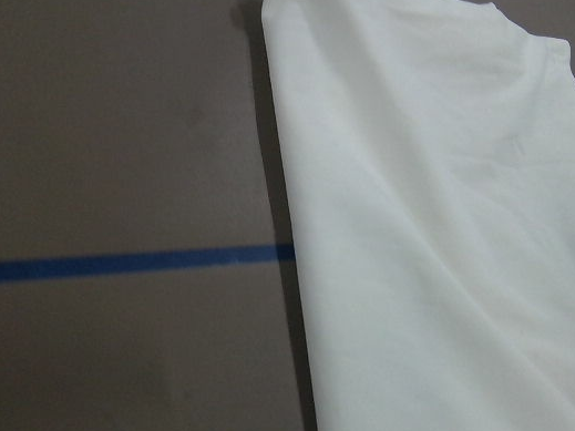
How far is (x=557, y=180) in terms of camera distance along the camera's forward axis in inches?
15.17

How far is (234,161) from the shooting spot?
291 mm

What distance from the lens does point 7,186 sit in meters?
0.24

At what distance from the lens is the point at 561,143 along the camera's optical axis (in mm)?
403

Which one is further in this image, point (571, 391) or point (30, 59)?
point (571, 391)

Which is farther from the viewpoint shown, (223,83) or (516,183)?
(516,183)

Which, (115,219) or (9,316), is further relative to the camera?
(115,219)

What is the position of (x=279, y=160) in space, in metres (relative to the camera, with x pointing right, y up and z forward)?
(-0.005, 0.033, 0.303)

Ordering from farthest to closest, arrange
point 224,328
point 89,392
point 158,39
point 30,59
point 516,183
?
point 516,183, point 158,39, point 30,59, point 224,328, point 89,392

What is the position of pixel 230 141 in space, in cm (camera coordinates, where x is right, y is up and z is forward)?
(-3.2, 4.2, 29.5)

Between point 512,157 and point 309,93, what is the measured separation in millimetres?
167

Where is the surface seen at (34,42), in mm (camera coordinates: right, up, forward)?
(-134, 92, 276)

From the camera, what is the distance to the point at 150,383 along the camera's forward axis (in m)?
0.23

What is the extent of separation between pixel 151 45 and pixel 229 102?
5.5 cm

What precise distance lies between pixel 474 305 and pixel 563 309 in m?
0.08

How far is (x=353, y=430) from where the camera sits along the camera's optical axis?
0.25 metres

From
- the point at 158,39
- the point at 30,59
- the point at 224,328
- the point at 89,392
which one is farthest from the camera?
the point at 158,39

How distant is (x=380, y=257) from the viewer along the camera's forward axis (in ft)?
0.94

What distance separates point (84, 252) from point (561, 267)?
30.2 cm

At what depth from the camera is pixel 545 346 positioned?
31.8 cm

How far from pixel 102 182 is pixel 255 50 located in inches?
5.20

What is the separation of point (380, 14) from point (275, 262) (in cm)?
19.2

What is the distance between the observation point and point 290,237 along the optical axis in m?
0.28
